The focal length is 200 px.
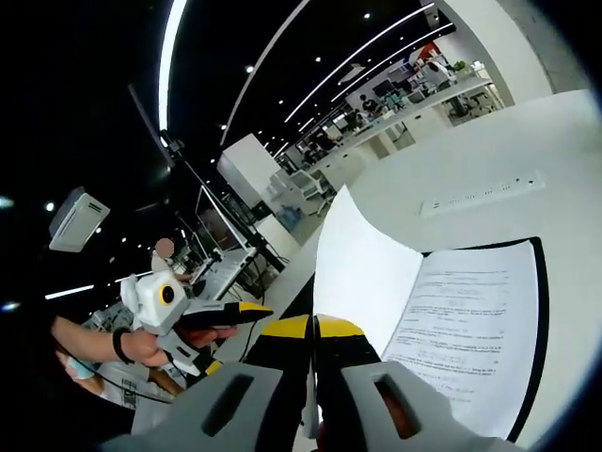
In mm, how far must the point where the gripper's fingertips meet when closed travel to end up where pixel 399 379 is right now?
84

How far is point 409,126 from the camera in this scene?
1801 millimetres

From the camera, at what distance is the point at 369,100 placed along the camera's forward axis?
173.06 inches

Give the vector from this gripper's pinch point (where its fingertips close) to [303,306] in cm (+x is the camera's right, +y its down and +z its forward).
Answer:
(-1.6, 10.8, 29.7)

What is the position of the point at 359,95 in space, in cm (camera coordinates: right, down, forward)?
(141.5, -374.0, 447.5)

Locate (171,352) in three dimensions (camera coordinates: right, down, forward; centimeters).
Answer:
(-16.0, 14.2, 15.7)

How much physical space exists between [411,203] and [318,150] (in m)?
4.90

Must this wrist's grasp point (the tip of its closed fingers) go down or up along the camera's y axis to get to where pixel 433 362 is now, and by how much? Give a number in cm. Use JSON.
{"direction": "down", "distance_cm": 7.7}

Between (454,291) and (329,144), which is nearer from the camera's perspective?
(454,291)

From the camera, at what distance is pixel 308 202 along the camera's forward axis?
368.3 centimetres

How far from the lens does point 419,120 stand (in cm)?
167.7

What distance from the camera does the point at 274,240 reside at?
204.8 centimetres

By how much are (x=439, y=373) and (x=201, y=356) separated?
0.832 ft

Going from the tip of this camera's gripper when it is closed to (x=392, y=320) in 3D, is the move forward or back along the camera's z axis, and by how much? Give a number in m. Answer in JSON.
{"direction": "forward", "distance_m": 0.087}

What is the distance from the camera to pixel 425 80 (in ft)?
9.22

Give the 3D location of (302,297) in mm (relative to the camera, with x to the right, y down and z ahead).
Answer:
(-15, 160, 458)

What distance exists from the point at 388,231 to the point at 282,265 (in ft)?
1.52

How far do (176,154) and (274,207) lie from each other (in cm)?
384.1

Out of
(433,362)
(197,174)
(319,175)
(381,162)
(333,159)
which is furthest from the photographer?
(319,175)

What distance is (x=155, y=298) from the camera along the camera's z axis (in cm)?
16.9

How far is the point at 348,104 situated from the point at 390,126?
347.3cm

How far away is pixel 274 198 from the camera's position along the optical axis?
175.49 inches

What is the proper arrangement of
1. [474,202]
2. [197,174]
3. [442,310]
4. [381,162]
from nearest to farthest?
[442,310], [474,202], [197,174], [381,162]

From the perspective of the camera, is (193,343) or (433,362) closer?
(433,362)

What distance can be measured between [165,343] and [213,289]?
41.5cm

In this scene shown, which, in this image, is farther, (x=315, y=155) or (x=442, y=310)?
(x=315, y=155)

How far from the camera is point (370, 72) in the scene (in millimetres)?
4089
